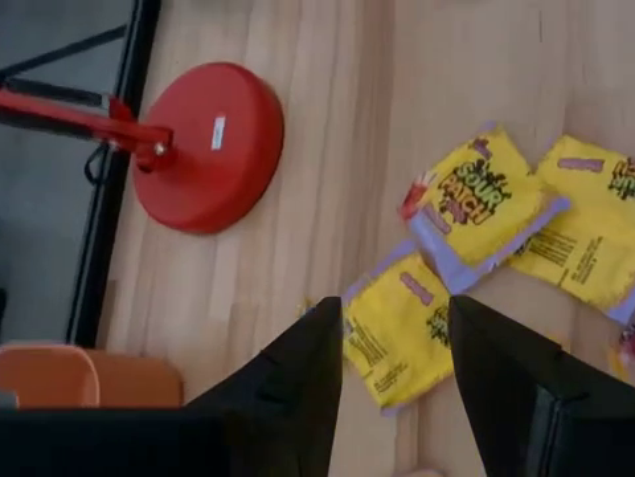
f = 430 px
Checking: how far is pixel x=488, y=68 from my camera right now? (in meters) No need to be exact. The camera is 0.27 meters from pixel x=488, y=68.
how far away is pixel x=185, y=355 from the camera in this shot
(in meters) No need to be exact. Approximately 0.35 meters.
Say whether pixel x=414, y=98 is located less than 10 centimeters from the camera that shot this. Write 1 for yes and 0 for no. 0
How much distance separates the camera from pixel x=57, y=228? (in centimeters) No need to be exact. Close to 203 centimeters.
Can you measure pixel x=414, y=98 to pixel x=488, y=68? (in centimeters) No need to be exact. Best guess: 5 centimeters.
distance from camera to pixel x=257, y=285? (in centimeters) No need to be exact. Roughly 32 centimeters from the viewpoint.
